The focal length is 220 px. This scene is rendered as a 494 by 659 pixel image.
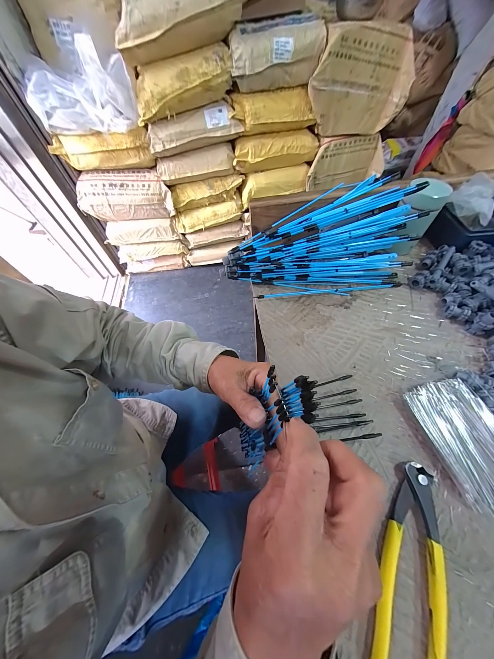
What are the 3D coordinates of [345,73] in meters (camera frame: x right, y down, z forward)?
(0.393, -1.019, 0.873)

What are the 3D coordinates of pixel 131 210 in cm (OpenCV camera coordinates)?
(-62.7, -64.2, 118.4)

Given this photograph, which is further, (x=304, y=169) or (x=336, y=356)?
(x=304, y=169)

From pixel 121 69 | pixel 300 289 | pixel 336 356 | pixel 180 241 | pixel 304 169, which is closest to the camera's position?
pixel 336 356

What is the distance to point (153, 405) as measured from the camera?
0.473 meters

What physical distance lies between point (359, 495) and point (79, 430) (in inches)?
9.41

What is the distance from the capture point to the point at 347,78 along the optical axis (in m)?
0.888

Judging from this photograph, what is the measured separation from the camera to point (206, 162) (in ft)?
3.535

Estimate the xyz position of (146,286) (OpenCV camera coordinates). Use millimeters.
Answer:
(-676, -289, 1471)

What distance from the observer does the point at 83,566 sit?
0.170 meters

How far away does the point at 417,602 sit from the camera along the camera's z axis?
194 mm

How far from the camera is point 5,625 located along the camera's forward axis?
12.9 cm

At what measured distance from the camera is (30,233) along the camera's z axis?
1603mm

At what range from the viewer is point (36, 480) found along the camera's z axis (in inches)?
6.36

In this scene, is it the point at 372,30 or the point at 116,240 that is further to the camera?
the point at 116,240

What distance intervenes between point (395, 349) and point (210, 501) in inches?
17.09

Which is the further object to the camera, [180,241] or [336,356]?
[180,241]

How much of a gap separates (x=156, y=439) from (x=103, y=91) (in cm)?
124.7

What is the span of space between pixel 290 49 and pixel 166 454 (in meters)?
1.408

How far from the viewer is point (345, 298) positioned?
384 millimetres

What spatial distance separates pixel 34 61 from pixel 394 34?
1334 mm

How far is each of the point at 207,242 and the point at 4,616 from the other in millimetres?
1458

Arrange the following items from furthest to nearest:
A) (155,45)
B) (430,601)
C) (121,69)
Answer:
1. (121,69)
2. (155,45)
3. (430,601)
